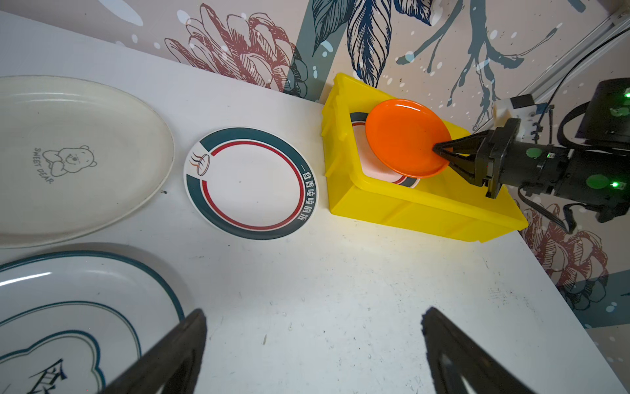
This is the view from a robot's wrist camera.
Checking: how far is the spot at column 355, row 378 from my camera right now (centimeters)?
approximately 23.9 centimeters

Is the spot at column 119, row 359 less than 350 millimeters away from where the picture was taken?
yes

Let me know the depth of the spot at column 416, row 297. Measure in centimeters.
approximately 32.9 centimeters

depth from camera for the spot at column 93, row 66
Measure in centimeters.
approximately 31.5 centimeters

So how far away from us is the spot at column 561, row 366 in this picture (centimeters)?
approximately 37.7 centimeters

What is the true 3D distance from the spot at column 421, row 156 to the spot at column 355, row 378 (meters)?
approximately 0.314 meters

